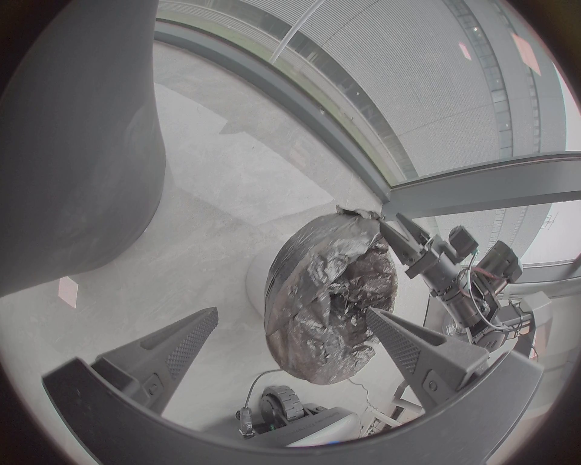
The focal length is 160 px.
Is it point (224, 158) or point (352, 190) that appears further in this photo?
point (352, 190)

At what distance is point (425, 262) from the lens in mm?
158

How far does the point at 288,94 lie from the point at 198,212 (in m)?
0.435

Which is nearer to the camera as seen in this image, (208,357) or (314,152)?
(208,357)

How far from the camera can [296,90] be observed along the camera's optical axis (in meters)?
0.404

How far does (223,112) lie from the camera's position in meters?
0.325

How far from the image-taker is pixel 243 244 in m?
0.350

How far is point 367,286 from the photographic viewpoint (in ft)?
0.889

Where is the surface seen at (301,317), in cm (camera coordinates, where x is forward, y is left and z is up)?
(11.4, -0.8, -6.6)

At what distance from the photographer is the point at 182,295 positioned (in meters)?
0.271

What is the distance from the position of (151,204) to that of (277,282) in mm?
242

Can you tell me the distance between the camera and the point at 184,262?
279 mm

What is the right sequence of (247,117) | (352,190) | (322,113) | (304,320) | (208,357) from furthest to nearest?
1. (352,190)
2. (322,113)
3. (247,117)
4. (208,357)
5. (304,320)

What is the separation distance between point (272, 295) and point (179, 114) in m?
0.440

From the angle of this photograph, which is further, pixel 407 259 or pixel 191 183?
pixel 191 183

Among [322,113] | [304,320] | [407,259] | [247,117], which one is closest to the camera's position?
[304,320]

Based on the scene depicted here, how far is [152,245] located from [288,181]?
0.361 m

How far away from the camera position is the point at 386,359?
2.670 feet

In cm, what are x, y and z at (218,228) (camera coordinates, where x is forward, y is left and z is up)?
(32.2, 15.6, 1.2)

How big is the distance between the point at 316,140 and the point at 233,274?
1.630 ft

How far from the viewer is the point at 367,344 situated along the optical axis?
21.1cm

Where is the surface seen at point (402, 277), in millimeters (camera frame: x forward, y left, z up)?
(878, -740, -286)

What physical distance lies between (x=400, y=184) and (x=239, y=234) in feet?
2.508
